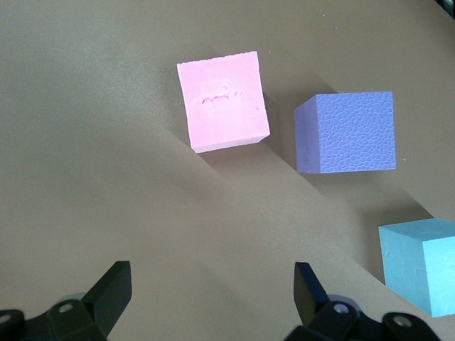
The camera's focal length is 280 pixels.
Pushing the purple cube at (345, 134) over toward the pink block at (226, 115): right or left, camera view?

left

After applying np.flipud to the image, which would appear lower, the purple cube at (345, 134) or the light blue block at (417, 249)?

the purple cube

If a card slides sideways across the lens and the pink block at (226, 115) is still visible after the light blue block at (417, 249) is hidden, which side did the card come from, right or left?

right

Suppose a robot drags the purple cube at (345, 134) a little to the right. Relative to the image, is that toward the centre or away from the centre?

away from the centre

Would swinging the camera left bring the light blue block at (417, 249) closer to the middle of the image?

no

